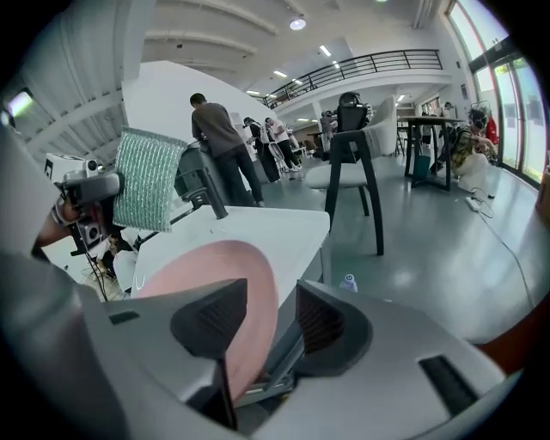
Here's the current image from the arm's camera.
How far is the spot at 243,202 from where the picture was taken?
Approximately 1442 mm
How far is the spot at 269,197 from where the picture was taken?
Approximately 2028 mm
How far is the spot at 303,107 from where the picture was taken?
Approximately 4355 mm
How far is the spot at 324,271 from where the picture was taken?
Approximately 256 mm
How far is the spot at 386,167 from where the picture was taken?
Approximately 1751 mm
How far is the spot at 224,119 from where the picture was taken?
Approximately 1110 mm
